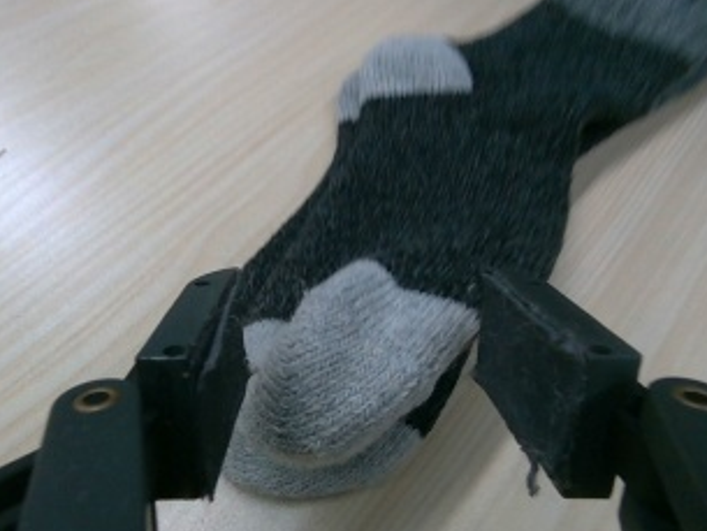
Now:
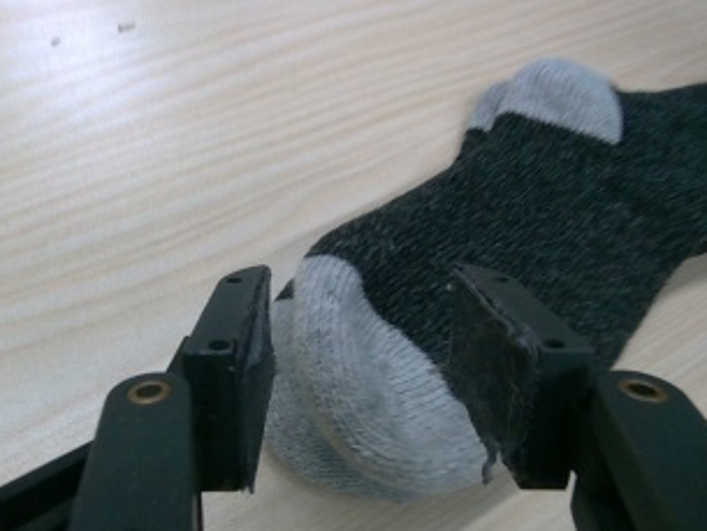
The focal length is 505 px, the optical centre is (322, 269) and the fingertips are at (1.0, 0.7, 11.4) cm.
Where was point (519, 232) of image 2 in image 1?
[422, 203]
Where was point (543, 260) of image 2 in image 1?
[453, 211]
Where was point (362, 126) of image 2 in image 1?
[240, 159]
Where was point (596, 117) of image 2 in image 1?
[445, 73]
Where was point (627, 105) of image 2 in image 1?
[468, 52]
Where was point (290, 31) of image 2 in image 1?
[152, 102]
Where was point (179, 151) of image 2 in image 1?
[76, 245]
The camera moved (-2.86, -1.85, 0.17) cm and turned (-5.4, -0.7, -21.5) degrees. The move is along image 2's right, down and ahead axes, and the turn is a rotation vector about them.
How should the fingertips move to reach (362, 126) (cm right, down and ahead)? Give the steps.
In image 1: (240, 159)
Lens distortion: small
With the camera's turn undone = (240, 159) rotated by (5.4, 0.7, 21.5) degrees = (300, 87)
Shift in x = 300 - 362 = -62 px
Pixels from centre = 300 - 322 = -22 px
Depth = (focal length * move right - pixels from centre * move ahead) / shift = (505 * (-2.86) - (-22) * 0.17) / (-62) = (-1444.3 - (-3.74)) / (-62) = -1440.56 / (-62) = 23.2 cm
Right of the camera = (x - centre x) * depth / focal length = (362 - 322) * 23.2 / 505 = 1.8 cm
Down from the camera = (y - centre y) * depth / focal length = (126 - 269) * 23.2 / 505 = -6.6 cm
From the fingertips = (right, down, depth) - fingertips = (1.8, -6.6, 23.2) - (1.0, 0.7, 11.4) = (0.8, -7.3, 11.8) cm
Is that point where the fingertips would close? no
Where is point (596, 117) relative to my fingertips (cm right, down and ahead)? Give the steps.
In image 1: (445, 73)
Lens distortion: small
With the camera's turn undone = (445, 73) rotated by (5.4, 0.7, 21.5) degrees = (531, 80)
Shift in x = 531 - 596 = -65 px
Pixels from centre = 531 - 322 = 209 px
Depth = (focal length * move right - pixels from centre * move ahead) / shift = (505 * (-2.86) - 209 * 0.17) / (-65) = (-1444.3 - 35.53) / (-65) = -1479.83 / (-65) = 22.8 cm
Right of the camera = (x - centre x) * depth / focal length = (596 - 322) * 22.8 / 505 = 12.4 cm
Down from the camera = (y - centre y) * depth / focal length = (117 - 269) * 22.8 / 505 = -6.9 cm
From the fingertips = (right, down, depth) - fingertips = (12.4, -6.9, 22.8) - (1.0, 0.7, 11.4) = (11.4, -7.6, 11.4) cm
Is that point where the fingertips would close? no
